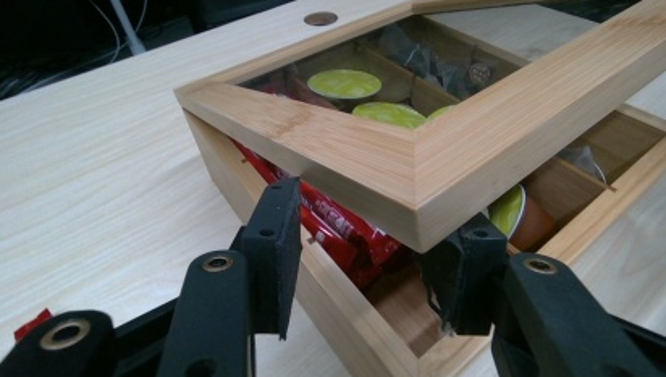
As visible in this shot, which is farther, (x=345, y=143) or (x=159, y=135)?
(x=159, y=135)

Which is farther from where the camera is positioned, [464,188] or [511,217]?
[511,217]

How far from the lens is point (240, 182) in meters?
0.193

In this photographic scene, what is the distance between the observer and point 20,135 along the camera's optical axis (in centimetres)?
35.5

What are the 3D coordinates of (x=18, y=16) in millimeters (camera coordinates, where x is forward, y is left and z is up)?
(1403, 1269, 692)

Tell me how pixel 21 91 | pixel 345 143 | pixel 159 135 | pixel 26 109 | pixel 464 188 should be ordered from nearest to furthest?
pixel 464 188 < pixel 345 143 < pixel 159 135 < pixel 26 109 < pixel 21 91

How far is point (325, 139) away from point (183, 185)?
0.761ft

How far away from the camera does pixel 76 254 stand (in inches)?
10.02

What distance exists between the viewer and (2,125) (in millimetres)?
368

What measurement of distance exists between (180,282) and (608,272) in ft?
0.930

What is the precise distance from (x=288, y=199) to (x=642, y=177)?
0.197 meters

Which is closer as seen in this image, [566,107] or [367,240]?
[566,107]

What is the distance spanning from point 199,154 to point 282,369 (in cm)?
20.5

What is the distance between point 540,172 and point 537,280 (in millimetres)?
173

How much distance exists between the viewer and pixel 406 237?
77mm

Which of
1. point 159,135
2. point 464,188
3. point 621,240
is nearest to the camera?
point 464,188

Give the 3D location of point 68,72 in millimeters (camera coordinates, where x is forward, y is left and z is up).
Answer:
(1671, 1276, 562)

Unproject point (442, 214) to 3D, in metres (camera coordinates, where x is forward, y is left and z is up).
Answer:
(0.074, -0.023, -0.005)

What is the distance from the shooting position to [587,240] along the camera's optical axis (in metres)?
0.161

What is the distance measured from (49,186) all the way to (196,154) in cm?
12.8

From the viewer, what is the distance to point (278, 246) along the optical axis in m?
0.072

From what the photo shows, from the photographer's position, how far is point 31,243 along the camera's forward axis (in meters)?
0.264

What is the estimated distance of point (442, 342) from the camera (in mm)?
133
